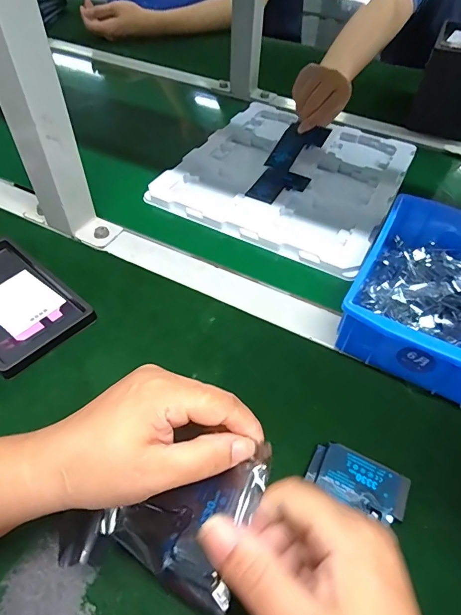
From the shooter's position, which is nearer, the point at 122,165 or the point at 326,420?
the point at 326,420

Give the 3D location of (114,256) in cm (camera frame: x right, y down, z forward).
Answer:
(-12.6, -5.5, 42.5)

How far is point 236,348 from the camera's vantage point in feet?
1.167

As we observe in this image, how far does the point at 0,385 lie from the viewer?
322mm

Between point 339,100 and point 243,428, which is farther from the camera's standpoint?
point 339,100

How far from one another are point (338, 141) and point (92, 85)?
62.8 centimetres

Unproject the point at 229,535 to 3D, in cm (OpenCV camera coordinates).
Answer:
(-0.1, 9.4, 16.1)

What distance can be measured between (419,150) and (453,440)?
1.554ft

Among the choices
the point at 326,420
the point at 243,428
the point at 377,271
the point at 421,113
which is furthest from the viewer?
the point at 421,113

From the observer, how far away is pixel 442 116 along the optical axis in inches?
25.37

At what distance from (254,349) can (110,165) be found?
36.6 cm

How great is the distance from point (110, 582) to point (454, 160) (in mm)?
707

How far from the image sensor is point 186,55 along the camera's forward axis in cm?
95.3

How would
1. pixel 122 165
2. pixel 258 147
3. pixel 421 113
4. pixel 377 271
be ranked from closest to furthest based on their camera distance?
pixel 377 271
pixel 122 165
pixel 258 147
pixel 421 113

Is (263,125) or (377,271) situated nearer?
(377,271)

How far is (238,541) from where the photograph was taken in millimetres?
159

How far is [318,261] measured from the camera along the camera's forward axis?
1.407 feet

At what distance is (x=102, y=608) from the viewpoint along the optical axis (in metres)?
0.231

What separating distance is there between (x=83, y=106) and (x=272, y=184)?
0.663 meters

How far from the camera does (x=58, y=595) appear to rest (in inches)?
9.23

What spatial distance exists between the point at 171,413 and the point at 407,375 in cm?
22.3

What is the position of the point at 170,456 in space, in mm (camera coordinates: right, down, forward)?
(-30, 74, 194)

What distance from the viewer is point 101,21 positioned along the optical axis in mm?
871
